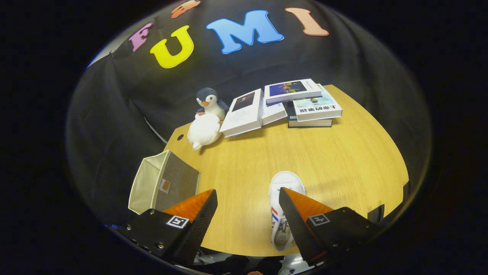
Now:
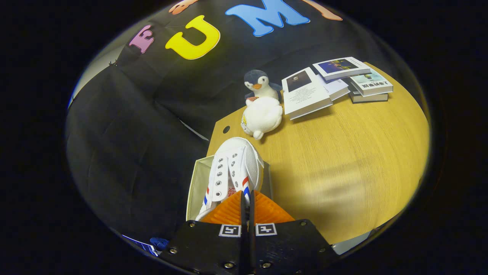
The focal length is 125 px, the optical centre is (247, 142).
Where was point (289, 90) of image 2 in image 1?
[233, 109]
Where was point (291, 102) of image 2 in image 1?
[228, 121]
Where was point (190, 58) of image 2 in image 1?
[164, 67]
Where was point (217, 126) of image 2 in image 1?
[174, 133]
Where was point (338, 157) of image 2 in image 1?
[254, 176]
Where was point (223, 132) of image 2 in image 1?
[177, 139]
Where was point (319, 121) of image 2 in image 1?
[249, 141]
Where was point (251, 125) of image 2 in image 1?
[192, 137]
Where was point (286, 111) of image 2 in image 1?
[221, 129]
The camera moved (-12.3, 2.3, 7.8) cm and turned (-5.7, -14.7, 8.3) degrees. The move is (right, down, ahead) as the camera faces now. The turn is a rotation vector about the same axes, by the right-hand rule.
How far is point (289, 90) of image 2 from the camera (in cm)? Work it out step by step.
In image 1: (233, 109)
Lens distortion: too large to triangulate
Depth ≈ 44.4 cm
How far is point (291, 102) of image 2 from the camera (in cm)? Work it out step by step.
In image 1: (228, 121)
Lens distortion: too large to triangulate
Depth ≈ 40.1 cm
